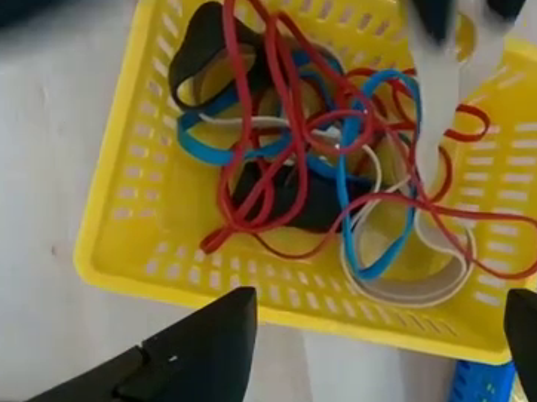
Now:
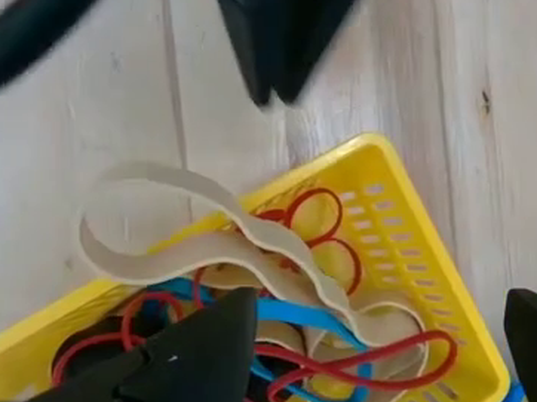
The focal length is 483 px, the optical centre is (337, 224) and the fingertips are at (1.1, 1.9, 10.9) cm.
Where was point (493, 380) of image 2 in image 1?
[496, 341]
